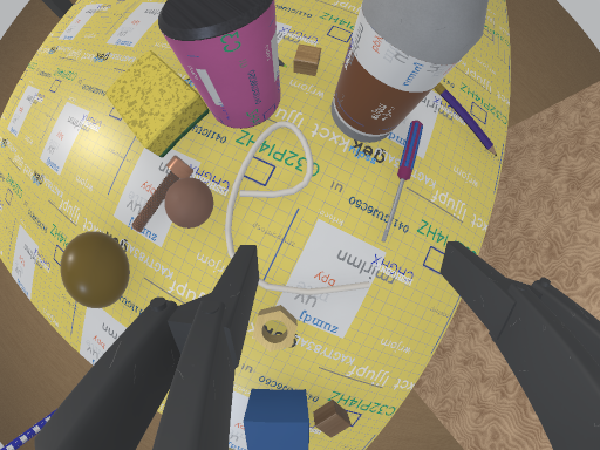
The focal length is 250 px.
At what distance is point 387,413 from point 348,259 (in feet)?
0.57

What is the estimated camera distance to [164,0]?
216 mm

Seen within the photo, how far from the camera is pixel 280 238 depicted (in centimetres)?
20.7

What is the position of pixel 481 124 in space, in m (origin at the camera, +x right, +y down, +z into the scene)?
(0.203, -0.113, 0.219)

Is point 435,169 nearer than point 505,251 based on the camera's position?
Yes

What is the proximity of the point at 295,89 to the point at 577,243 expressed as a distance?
22.88 inches

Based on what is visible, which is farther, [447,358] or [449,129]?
[447,358]

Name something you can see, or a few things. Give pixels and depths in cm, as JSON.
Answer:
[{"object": "screwdriver", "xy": [406, 166], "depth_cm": 20.1}, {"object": "cube", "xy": [277, 420], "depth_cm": 15.4}, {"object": "bolt", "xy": [159, 193], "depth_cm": 19.0}, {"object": "can", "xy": [227, 55], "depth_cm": 11.0}, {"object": "bottle", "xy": [400, 60], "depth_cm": 10.1}, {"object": "ball", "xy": [189, 203], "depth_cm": 16.8}]

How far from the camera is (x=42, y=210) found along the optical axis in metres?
0.20

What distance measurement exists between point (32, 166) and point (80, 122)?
0.11 meters

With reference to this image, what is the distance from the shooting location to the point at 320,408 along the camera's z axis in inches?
7.79

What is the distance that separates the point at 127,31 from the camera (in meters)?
0.21

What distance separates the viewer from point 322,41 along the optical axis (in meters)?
0.22

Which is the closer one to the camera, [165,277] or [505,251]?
[165,277]

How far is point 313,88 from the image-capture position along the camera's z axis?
214 mm

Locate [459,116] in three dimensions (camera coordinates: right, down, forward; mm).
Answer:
(171, -116, 218)

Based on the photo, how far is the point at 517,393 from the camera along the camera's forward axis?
0.910 ft

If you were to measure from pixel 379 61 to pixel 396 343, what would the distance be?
0.732 ft
